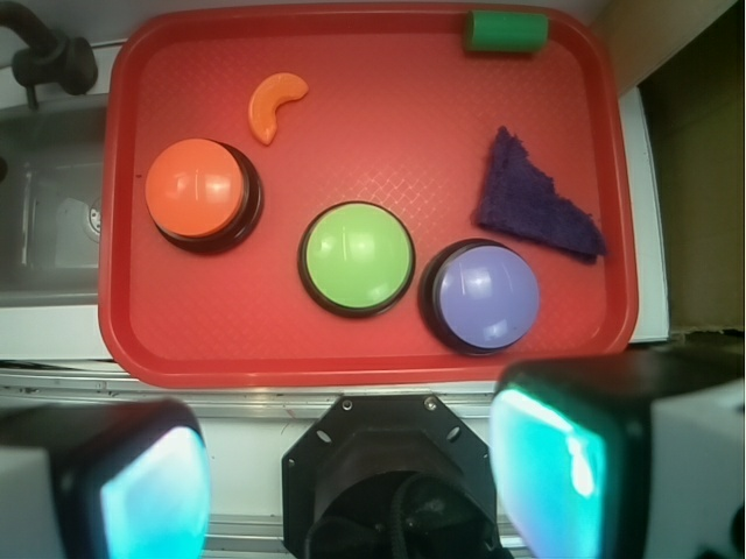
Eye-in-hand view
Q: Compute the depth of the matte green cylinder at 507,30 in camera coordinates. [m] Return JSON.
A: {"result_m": 0.288}
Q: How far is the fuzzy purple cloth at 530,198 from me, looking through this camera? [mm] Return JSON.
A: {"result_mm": 284}
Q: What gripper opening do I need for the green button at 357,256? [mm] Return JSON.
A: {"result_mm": 79}
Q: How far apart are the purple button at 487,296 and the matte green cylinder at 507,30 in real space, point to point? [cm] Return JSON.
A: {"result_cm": 21.2}
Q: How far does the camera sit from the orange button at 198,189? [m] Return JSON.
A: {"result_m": 0.260}
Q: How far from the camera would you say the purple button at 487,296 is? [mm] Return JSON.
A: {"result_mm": 263}
